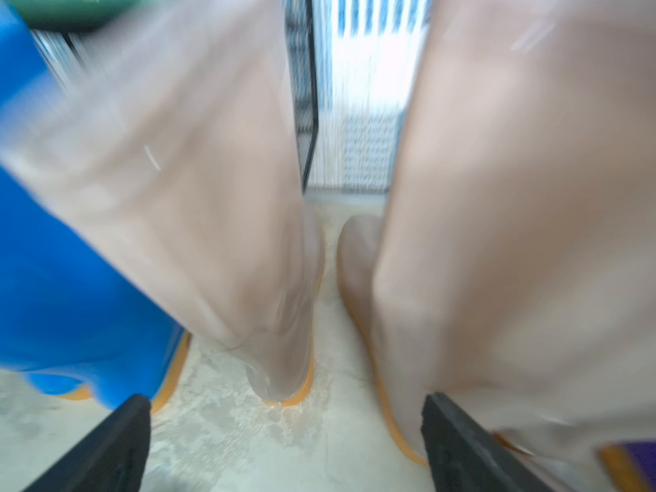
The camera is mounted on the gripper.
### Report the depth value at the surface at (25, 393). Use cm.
27.3 cm.

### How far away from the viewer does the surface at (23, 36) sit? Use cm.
13.2 cm.

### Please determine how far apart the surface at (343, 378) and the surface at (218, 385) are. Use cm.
12.4 cm.

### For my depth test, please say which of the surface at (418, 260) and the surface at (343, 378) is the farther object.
The surface at (343, 378).

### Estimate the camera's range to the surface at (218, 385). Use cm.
28.4 cm.

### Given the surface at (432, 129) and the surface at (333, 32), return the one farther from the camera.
The surface at (333, 32).

